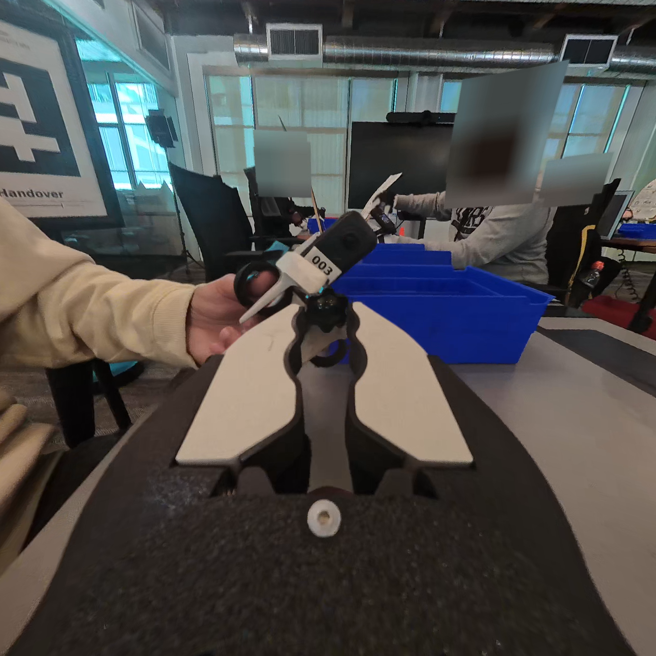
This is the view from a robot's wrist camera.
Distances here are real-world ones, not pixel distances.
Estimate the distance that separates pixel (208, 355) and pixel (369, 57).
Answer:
4879 millimeters
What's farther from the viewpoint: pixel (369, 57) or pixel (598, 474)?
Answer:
Pixel (369, 57)
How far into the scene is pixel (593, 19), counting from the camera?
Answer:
3540 millimeters
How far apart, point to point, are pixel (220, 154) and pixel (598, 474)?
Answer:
5727 millimeters
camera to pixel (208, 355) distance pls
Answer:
282 millimeters
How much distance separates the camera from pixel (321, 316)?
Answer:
133 millimeters
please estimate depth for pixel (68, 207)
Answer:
502 millimeters
